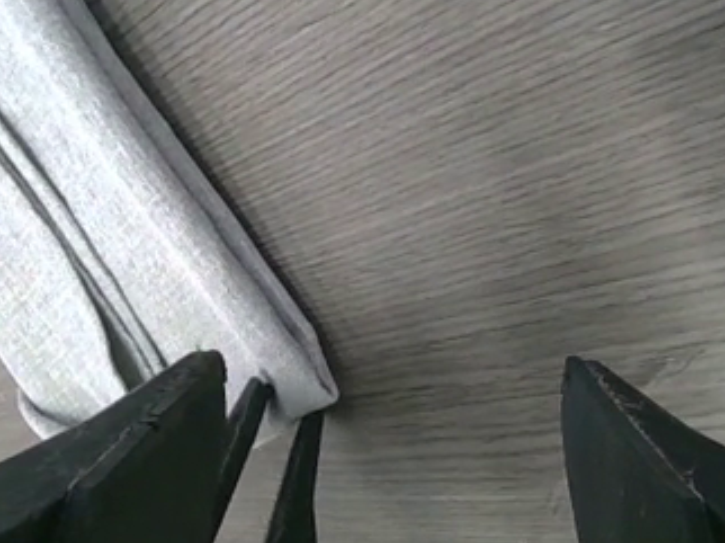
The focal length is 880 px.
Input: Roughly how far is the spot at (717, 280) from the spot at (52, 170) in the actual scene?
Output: 9.0 inches
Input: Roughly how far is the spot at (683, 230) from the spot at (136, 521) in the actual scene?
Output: 5.1 inches
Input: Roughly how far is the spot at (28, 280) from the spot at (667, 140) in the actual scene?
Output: 9.9 inches
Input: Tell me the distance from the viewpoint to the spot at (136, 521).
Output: 4.0 inches
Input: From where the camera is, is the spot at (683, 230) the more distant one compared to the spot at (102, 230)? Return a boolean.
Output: False
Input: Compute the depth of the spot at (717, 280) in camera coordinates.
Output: 7.2 inches
